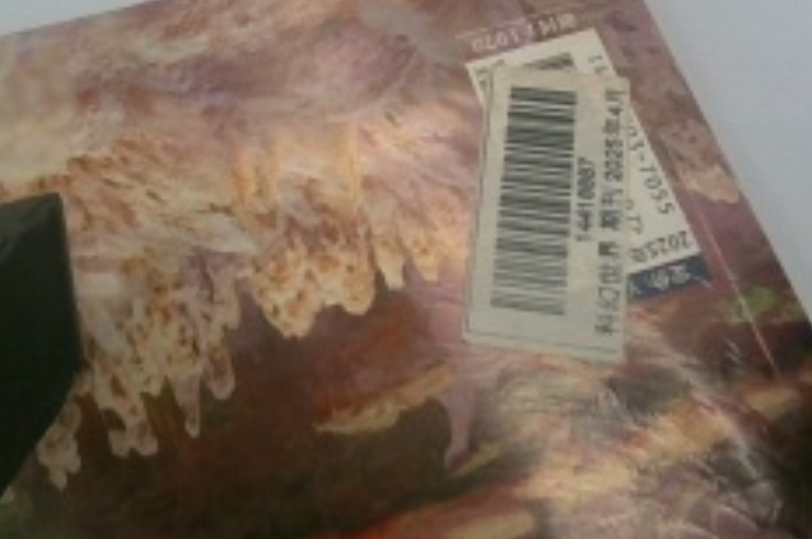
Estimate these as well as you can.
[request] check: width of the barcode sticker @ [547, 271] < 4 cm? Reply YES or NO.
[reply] YES
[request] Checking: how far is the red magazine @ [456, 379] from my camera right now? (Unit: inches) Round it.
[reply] 3
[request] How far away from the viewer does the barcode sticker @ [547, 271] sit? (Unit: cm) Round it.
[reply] 9
